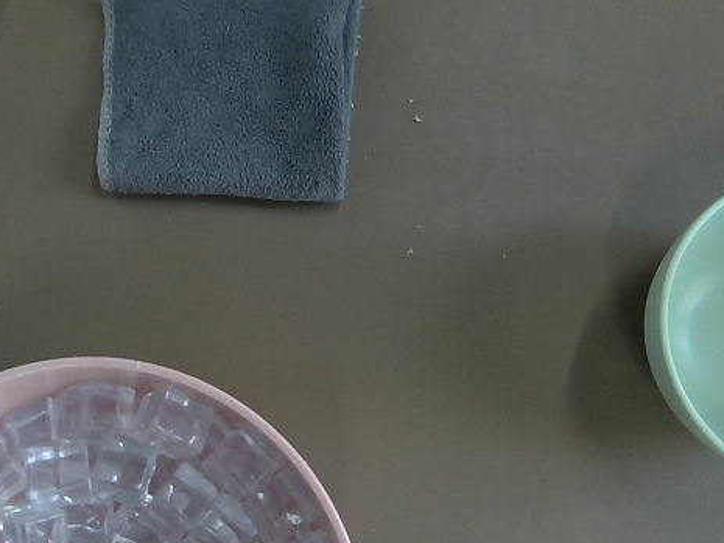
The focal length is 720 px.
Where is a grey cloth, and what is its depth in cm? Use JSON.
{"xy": [231, 53], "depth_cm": 36.4}
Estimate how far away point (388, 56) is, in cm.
37.2
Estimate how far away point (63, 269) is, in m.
0.363
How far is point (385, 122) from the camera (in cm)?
36.8
